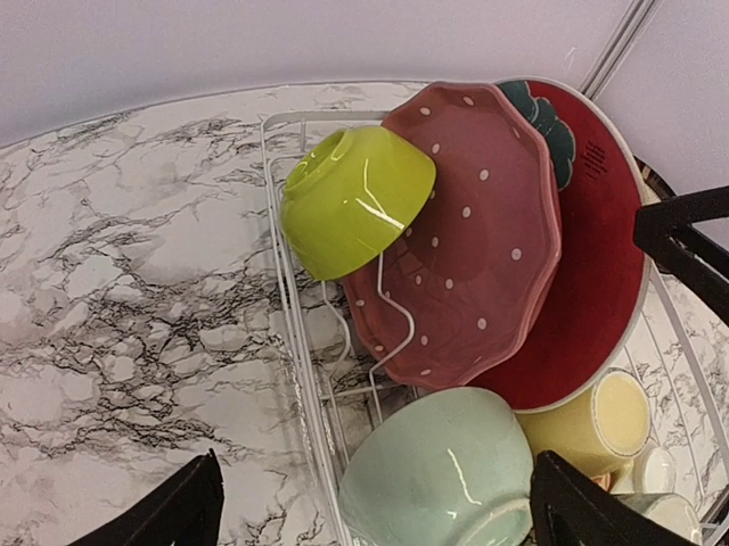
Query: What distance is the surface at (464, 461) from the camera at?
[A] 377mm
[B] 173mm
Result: B
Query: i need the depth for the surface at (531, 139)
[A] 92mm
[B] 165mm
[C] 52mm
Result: B
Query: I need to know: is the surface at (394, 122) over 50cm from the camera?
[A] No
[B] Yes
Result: A
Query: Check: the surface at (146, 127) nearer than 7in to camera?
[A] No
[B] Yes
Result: A
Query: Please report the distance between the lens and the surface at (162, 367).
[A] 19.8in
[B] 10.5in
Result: B
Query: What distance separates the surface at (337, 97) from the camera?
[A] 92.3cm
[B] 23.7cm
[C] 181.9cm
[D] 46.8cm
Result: D
